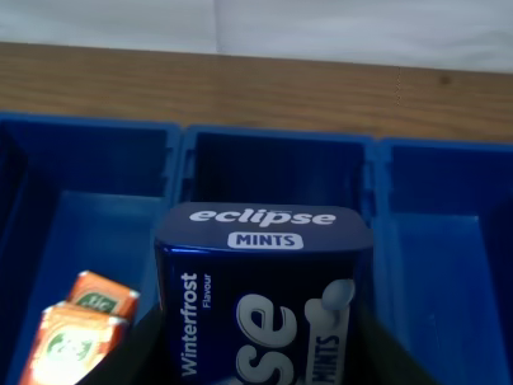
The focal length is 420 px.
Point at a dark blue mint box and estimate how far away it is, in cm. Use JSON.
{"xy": [264, 266], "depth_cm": 6.8}
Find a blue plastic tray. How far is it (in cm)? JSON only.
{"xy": [493, 301], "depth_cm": 25.3}
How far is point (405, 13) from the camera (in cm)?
27.8
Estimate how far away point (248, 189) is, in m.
0.248
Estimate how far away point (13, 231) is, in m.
0.215
